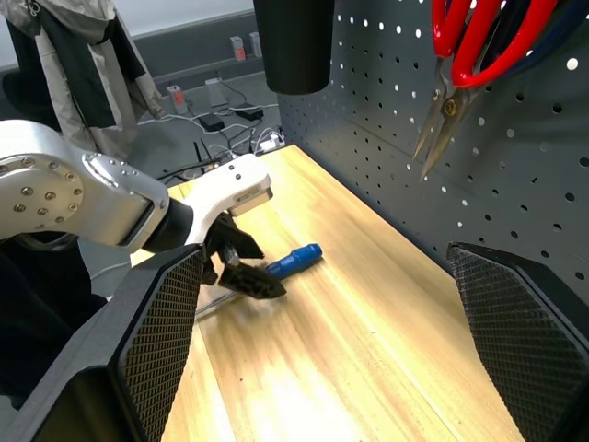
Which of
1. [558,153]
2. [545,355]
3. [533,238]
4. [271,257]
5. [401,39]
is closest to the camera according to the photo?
[545,355]

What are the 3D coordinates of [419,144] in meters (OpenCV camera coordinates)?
(0.108, -0.065, 0.302)

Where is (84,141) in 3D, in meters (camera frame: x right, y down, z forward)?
(-0.860, -0.338, 1.508)

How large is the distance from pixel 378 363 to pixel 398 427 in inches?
1.96

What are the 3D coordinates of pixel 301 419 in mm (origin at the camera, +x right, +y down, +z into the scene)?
(9, 147, 269)

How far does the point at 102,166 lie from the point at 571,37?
27.8cm

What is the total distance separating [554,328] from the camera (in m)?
0.064

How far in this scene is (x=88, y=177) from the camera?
0.225 meters

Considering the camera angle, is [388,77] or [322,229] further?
[322,229]

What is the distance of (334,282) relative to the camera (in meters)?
0.368

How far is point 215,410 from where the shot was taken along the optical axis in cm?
28.6

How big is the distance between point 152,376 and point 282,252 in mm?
347

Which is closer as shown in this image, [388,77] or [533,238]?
[533,238]

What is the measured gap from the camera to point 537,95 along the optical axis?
8.01 inches

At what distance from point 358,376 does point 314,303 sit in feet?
0.276

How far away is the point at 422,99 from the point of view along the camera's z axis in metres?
0.294

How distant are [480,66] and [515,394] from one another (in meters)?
0.179

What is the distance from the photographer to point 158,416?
0.071 meters

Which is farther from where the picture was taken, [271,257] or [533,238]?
[271,257]

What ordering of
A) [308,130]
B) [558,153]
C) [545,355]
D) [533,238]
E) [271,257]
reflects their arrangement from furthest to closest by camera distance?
1. [308,130]
2. [271,257]
3. [533,238]
4. [558,153]
5. [545,355]

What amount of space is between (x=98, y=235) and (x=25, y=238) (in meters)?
0.051

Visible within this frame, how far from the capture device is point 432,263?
0.362m

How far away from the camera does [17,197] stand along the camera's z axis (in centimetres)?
20.4
